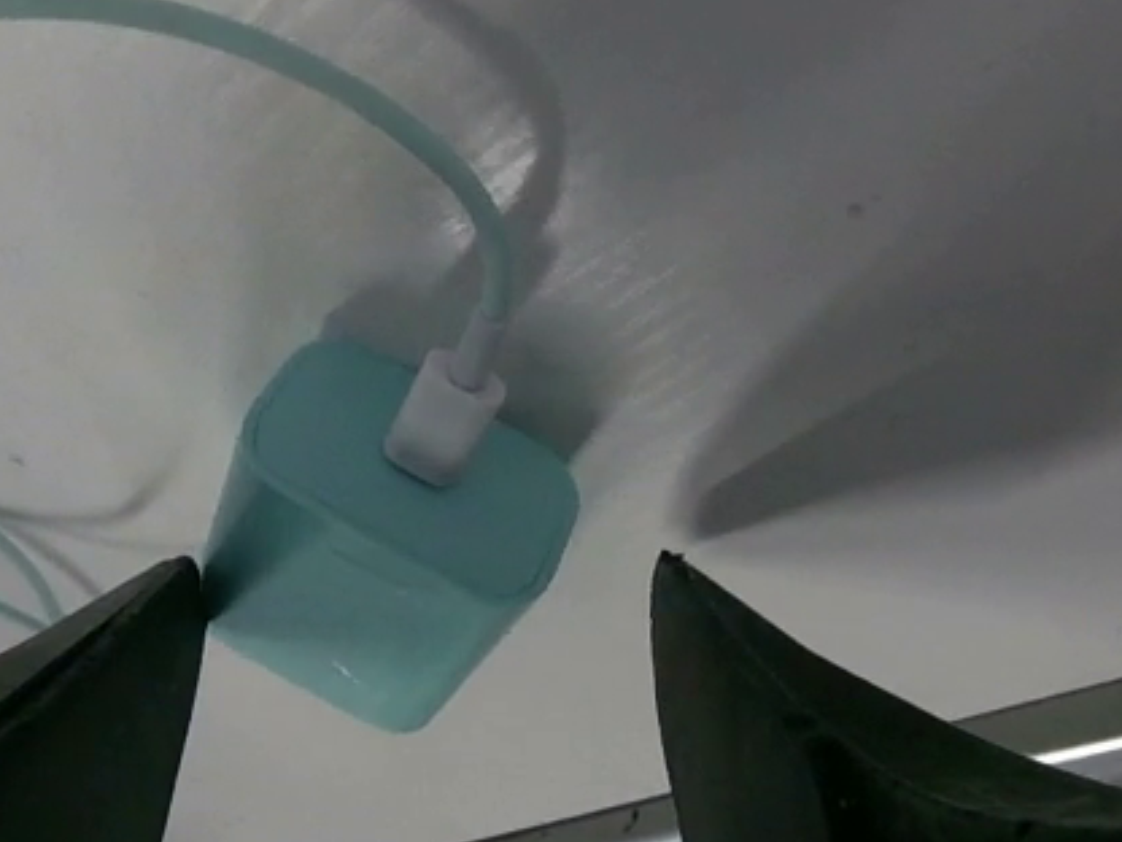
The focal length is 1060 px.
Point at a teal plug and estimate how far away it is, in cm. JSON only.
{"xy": [365, 581], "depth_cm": 12.8}
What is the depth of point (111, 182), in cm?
12.8
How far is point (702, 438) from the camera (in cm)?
13.6
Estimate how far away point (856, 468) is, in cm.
13.4
